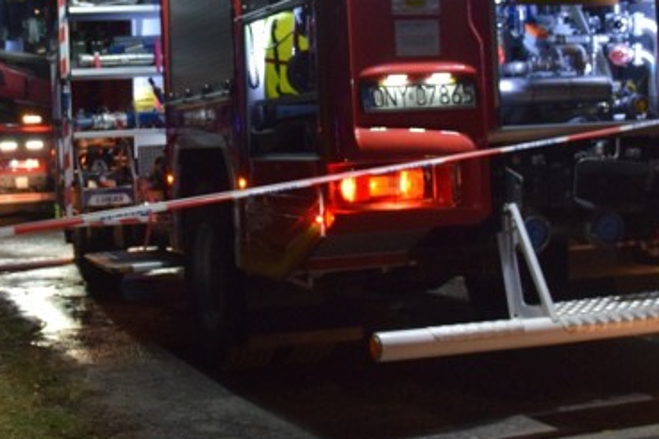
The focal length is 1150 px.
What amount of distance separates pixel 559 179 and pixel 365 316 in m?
1.36

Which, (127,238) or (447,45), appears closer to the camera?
(447,45)

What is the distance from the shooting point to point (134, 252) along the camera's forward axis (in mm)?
8881

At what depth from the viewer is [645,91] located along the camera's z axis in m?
6.32

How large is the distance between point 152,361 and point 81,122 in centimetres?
343

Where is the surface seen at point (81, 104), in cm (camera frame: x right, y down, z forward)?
(-231, -107, 1051)

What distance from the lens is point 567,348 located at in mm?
7426

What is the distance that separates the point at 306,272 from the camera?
5.77m

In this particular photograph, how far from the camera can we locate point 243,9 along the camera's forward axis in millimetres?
6389

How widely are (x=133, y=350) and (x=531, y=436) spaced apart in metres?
3.26

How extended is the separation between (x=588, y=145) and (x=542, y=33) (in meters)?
0.64

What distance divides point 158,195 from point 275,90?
268 cm

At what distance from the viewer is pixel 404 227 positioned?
5.49 metres

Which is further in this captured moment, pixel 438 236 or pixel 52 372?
pixel 52 372

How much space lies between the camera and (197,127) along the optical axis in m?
7.34

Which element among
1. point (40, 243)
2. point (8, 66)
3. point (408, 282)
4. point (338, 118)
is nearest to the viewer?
point (338, 118)

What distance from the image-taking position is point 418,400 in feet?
20.3

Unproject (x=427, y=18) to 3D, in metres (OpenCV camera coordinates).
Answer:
(0.46, -0.95, 5.47)

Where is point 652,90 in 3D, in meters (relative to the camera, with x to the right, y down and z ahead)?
(1.69, -0.69, 6.26)

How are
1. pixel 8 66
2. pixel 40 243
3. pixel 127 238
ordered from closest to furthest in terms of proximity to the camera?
pixel 127 238, pixel 8 66, pixel 40 243

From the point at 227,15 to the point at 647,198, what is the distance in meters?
2.54

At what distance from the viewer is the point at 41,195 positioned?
50.5 ft
